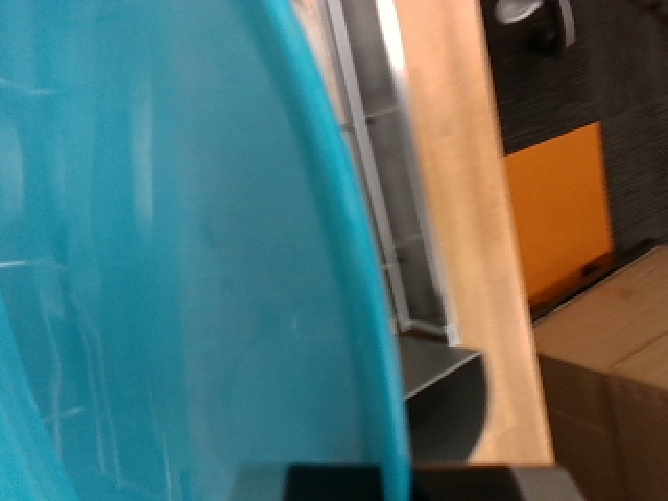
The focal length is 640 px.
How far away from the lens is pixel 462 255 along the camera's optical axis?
50.4 centimetres

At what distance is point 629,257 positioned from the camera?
1.595m

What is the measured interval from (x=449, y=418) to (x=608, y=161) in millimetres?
1506

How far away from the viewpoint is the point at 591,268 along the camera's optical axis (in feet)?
5.488

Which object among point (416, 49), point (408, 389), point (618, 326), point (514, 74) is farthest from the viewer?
point (514, 74)

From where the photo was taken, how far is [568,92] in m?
1.561

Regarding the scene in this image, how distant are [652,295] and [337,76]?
125.7 cm

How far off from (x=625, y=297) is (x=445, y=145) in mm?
1096

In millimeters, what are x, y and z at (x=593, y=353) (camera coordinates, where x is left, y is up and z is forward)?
(-483, -203, 1247)

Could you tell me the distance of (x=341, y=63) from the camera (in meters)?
0.342

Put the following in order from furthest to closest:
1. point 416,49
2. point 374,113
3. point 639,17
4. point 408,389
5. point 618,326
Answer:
point 639,17, point 618,326, point 416,49, point 374,113, point 408,389

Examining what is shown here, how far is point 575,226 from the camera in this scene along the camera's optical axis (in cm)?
163.0

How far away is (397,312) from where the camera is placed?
0.382 metres

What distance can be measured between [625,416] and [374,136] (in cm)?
104.1

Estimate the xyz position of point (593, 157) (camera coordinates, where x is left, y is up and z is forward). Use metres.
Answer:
(-0.634, 0.234, 1.637)

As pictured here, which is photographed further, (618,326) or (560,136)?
(560,136)

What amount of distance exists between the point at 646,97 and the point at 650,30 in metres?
0.172

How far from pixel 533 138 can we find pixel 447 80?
111.5 centimetres

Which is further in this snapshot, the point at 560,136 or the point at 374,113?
the point at 560,136

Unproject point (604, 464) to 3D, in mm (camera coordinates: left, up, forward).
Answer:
(-514, -426, 1273)

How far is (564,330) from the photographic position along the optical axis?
4.474 feet

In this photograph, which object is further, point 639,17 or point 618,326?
point 639,17

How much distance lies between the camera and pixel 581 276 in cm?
166.3
